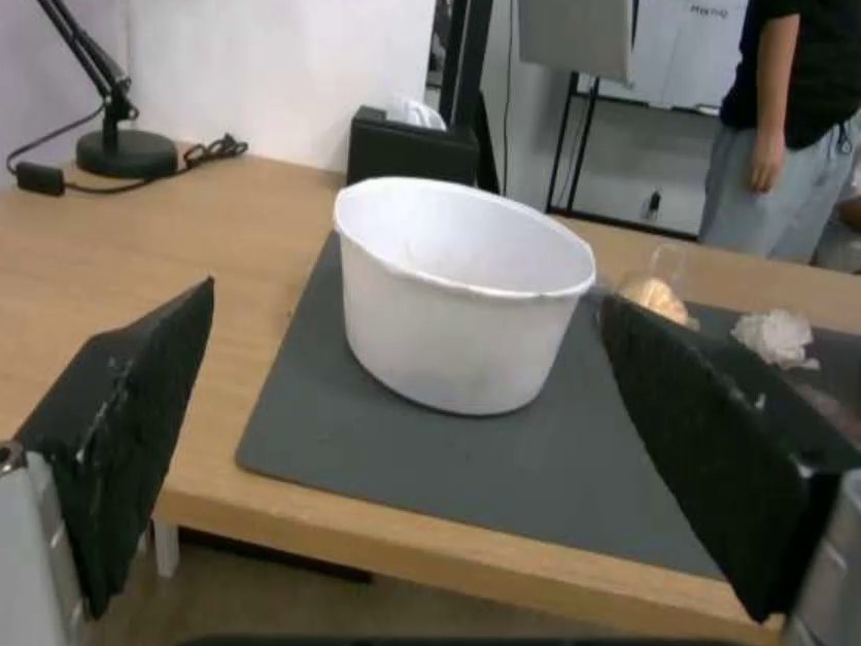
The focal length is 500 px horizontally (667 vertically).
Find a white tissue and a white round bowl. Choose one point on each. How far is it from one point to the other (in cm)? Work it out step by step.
White tissue: pixel (780, 333), depth ≈ 52.5 cm
White round bowl: pixel (465, 261), depth ≈ 54.2 cm
Offset in the image plane ≈ 33.6 cm
Depth offset = 54.2 - 52.5 = 1.7 cm
Total distance = sqrt(offset in the image plane^2 + depth offset^2) = sqrt(33.6^2 + 1.7^2) = 33.6 cm
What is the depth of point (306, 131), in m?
0.899
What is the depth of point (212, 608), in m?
1.134
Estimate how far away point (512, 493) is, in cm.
34.4
